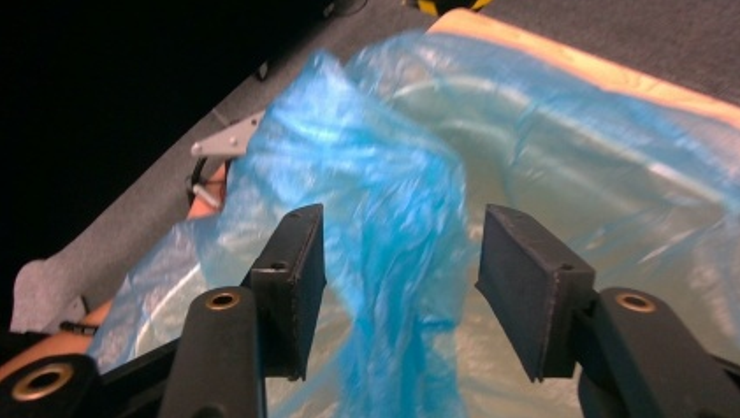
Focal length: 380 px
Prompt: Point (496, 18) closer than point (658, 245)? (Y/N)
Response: N

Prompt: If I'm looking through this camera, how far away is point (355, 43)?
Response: around 1.50 m

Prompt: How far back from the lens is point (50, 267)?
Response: around 1.55 m

